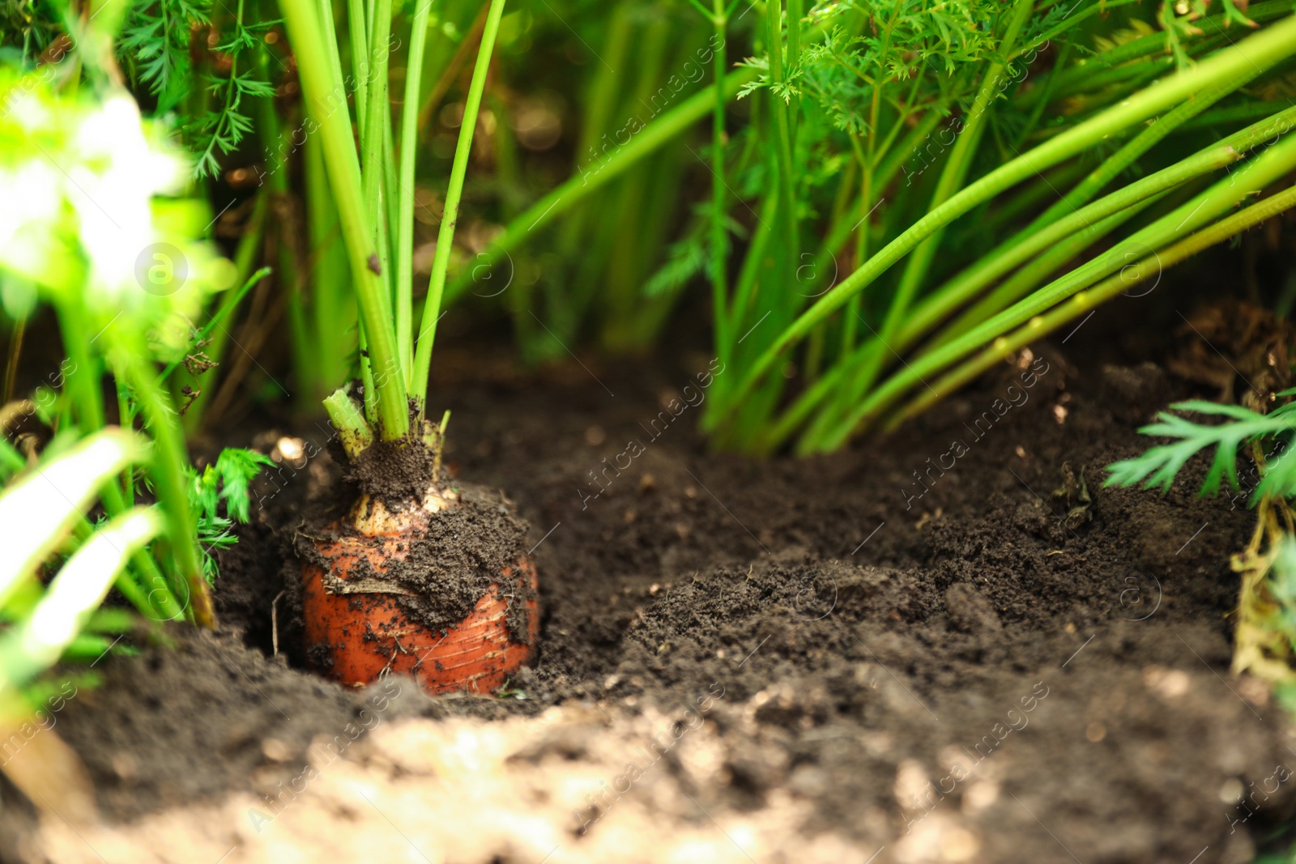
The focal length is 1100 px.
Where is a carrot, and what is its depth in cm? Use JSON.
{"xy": [385, 623], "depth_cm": 18.4}
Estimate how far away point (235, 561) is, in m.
0.198
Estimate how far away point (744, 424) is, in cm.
24.9
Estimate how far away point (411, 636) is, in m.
0.186
